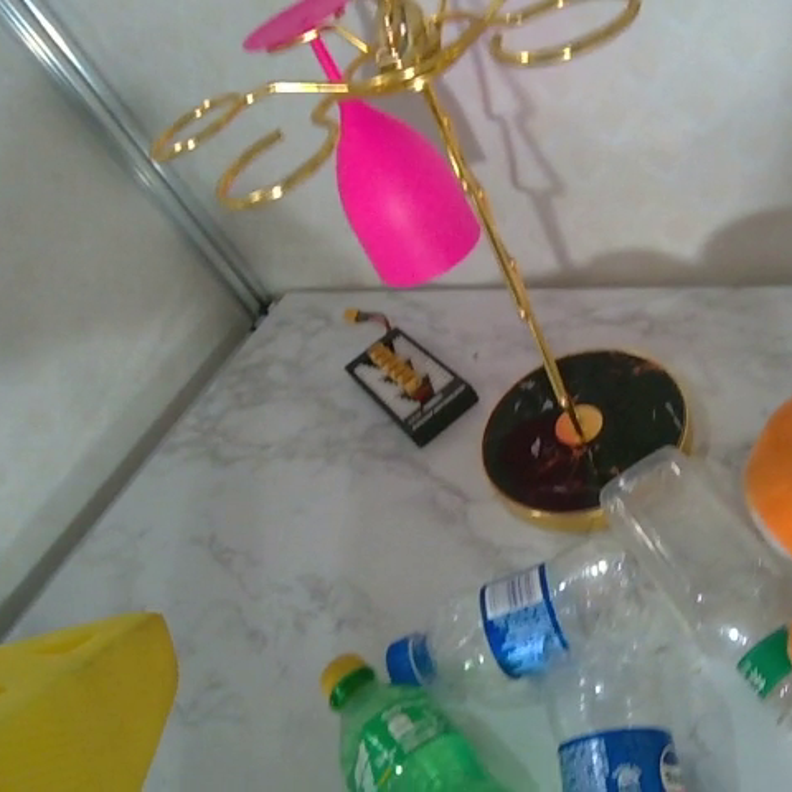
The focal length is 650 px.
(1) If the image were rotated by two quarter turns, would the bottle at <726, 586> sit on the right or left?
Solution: left
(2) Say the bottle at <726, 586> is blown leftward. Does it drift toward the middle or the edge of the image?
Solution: the middle
